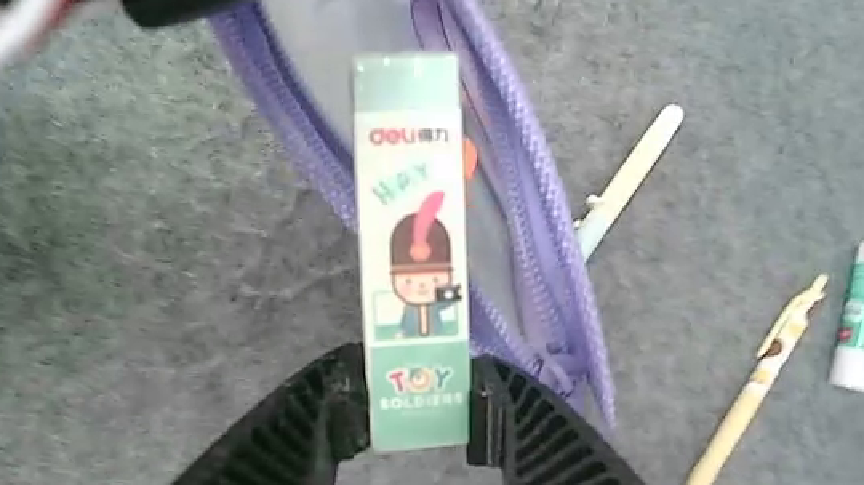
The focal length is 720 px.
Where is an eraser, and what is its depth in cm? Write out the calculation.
Pixel: (413, 272)
Edges: (404, 53), (421, 447)
Size in pixels = √((421 - 404)² + (447 - 53)²) = 394 px
Physical size ≈ 6.8 cm
Depth = focal length · physical size / size in pixels = 720 · 6.8 / 394 = 12.4 cm
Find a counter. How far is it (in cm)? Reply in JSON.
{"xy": [106, 272], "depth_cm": 28.1}
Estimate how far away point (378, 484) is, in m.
0.318
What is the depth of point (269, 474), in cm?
9.9
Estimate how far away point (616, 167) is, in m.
0.373
